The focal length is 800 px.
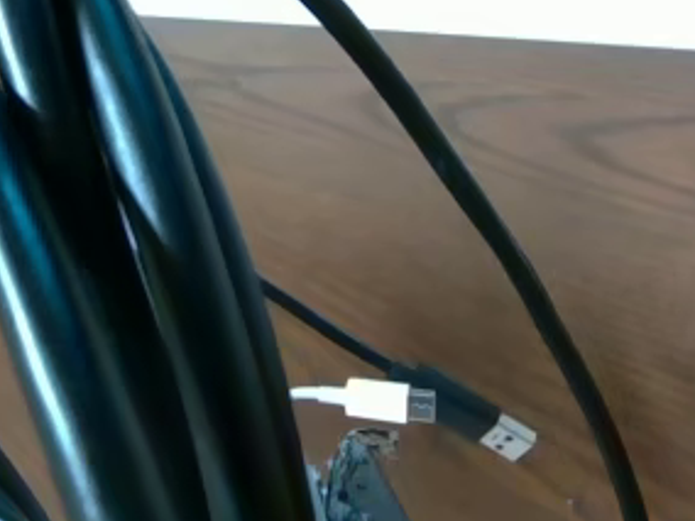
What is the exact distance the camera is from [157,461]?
0.195 ft

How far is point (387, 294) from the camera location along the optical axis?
0.511m

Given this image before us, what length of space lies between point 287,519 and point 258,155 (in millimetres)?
635

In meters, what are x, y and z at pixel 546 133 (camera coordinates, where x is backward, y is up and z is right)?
(-0.567, 0.089, 0.137)

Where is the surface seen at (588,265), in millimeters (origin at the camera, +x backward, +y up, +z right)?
(-471, -2, 137)

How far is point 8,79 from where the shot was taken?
6.0 cm

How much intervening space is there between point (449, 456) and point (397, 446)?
0.027 metres

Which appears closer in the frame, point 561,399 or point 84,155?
point 84,155

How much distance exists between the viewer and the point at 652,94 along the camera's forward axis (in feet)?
1.823

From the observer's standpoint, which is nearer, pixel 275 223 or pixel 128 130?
pixel 128 130

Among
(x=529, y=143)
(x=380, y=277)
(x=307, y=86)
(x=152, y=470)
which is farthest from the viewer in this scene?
(x=307, y=86)

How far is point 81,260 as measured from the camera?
2.31 inches

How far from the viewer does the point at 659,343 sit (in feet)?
1.372

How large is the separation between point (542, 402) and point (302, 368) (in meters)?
0.147

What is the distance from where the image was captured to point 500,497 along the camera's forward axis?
1.278 feet

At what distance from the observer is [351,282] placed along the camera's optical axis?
1.741 ft

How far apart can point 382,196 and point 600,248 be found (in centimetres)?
16.6

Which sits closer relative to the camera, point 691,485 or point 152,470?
point 152,470

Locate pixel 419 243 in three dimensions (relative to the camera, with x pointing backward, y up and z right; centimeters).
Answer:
(-53.4, 1.2, 4.6)

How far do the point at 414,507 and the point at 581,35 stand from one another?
1.301 feet

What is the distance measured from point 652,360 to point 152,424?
392mm

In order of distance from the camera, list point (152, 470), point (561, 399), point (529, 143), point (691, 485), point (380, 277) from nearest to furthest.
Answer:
point (152, 470) < point (691, 485) < point (561, 399) < point (380, 277) < point (529, 143)

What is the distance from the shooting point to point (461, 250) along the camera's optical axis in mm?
515
